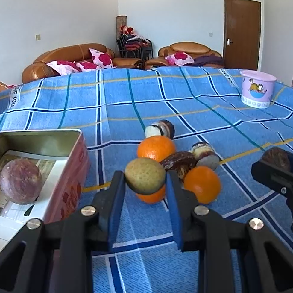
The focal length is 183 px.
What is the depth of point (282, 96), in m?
0.401
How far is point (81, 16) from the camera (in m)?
2.846
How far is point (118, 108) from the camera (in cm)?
37.9
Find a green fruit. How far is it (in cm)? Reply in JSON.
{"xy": [145, 175], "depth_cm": 11.1}
